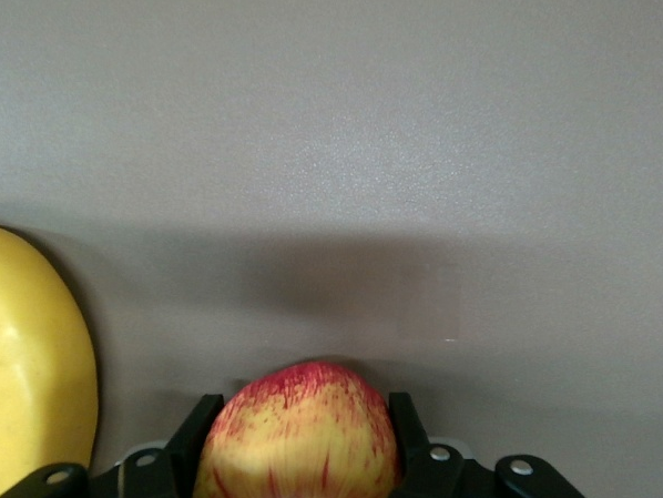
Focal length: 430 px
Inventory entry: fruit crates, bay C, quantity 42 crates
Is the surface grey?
Yes, it's grey.
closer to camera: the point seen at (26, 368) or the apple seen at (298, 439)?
the apple
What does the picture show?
A black gripper is around a red and yellow apple on a plain grey surface, with a smooth yellow object at the left edge.
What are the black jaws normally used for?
They are used for gripping and holding objects.
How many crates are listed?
42 crates
